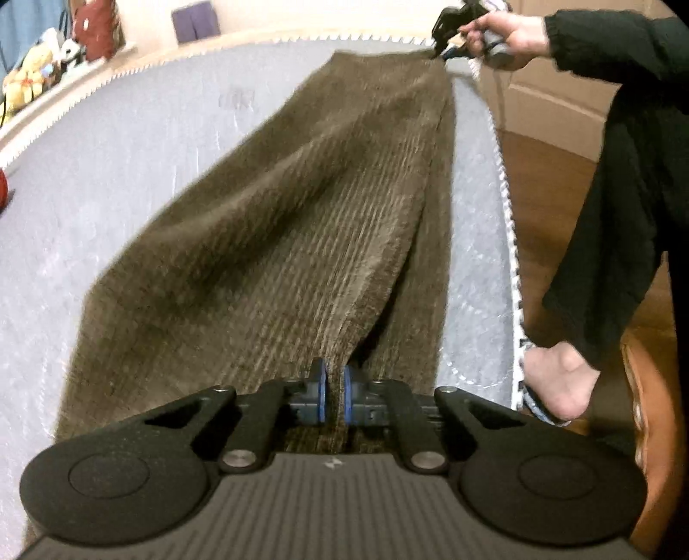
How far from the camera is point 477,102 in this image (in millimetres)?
400

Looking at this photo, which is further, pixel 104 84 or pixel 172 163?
pixel 104 84

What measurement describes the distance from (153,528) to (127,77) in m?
1.53

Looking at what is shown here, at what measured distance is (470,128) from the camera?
13.66 inches

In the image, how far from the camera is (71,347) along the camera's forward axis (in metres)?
0.20

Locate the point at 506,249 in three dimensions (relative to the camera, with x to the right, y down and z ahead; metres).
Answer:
(0.136, -0.030, 0.228)

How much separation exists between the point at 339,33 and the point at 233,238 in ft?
3.02

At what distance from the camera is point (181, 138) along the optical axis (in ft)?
1.30

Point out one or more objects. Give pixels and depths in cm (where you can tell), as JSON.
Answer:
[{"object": "grey mattress", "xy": [107, 172], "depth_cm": 37.5}, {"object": "brown corduroy pants", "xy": [275, 241]}]

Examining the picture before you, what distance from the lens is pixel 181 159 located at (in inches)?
13.94

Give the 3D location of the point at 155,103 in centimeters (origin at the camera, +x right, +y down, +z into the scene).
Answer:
(-40.1, -40.9, 54.3)

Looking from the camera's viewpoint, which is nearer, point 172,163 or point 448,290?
point 448,290

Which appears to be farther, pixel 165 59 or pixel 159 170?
pixel 165 59

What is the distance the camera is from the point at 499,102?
101.5 cm

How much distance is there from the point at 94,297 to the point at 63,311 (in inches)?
5.41

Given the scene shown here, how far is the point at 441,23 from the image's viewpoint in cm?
37.0

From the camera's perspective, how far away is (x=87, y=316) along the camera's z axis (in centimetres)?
14.8

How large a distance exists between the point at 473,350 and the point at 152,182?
38.1cm
